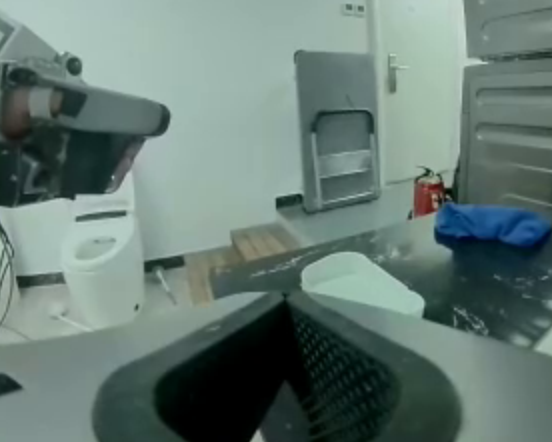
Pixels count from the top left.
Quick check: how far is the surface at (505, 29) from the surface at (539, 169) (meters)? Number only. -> 0.36
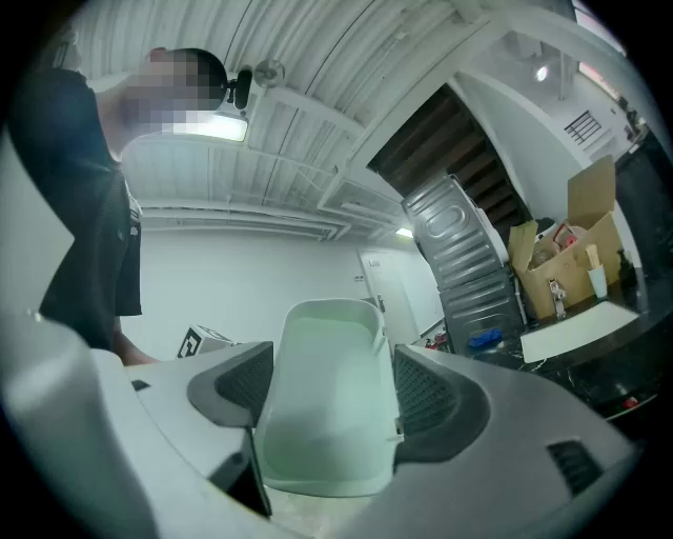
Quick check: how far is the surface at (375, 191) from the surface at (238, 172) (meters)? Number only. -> 1.75
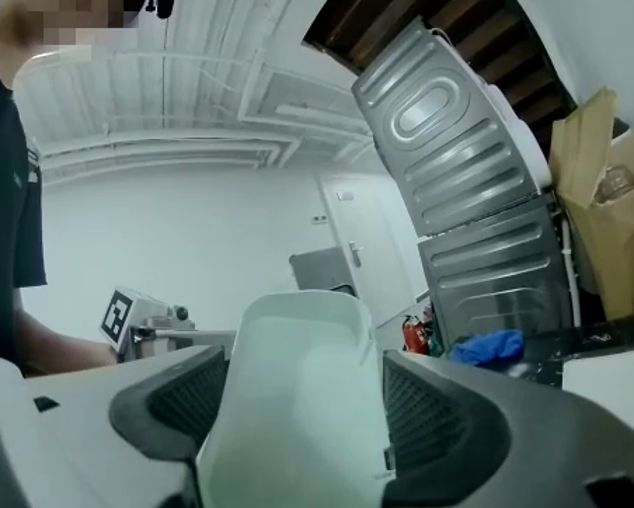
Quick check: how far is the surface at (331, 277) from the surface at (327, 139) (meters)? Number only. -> 1.69
